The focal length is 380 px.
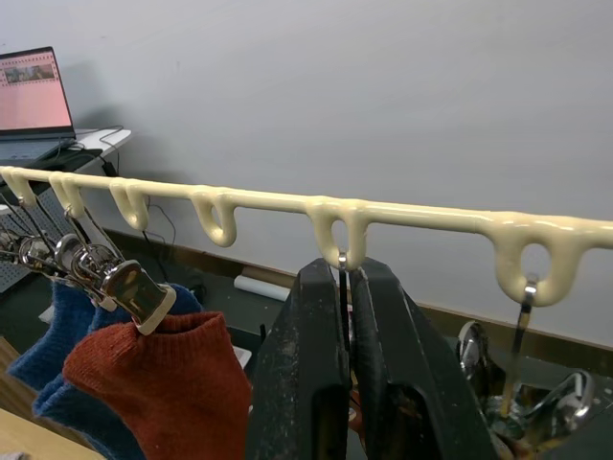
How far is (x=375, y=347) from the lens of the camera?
6.6 centimetres

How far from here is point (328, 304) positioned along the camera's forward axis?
73 mm

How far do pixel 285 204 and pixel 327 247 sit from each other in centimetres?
1.5

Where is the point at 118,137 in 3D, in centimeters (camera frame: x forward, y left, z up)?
(98.4, 50.0, 23.5)

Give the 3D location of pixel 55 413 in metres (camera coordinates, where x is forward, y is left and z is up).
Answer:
(0.166, 0.113, -0.084)

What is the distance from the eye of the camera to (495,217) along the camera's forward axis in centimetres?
7.6

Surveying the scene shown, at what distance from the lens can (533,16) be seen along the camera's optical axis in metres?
0.61

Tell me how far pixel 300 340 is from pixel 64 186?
113 mm

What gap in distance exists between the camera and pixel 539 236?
0.244 feet

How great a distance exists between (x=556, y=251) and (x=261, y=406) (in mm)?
64

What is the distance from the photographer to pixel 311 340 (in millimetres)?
65

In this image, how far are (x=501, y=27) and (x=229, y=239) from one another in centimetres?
72.0

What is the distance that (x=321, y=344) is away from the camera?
6.4cm

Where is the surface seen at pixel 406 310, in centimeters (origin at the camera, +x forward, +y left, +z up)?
(7.2, -1.9, -1.6)

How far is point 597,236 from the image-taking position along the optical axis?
0.07 meters

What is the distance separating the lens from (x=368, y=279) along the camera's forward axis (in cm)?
8.2
